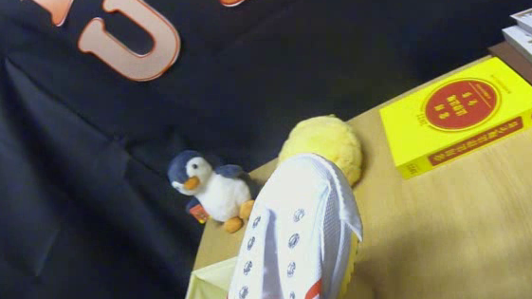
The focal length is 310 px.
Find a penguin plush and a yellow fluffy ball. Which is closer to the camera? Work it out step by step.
Penguin plush: pixel (213, 189), depth ≈ 63.5 cm
Yellow fluffy ball: pixel (324, 144), depth ≈ 48.7 cm
Compare the depths: 48.7 < 63.5
Answer: yellow fluffy ball
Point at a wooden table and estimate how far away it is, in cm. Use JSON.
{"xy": [486, 263], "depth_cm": 31.4}
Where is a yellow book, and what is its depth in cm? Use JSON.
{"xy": [463, 114], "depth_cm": 43.2}
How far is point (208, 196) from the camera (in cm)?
64.1
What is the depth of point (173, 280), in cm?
95.0
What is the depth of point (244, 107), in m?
0.785
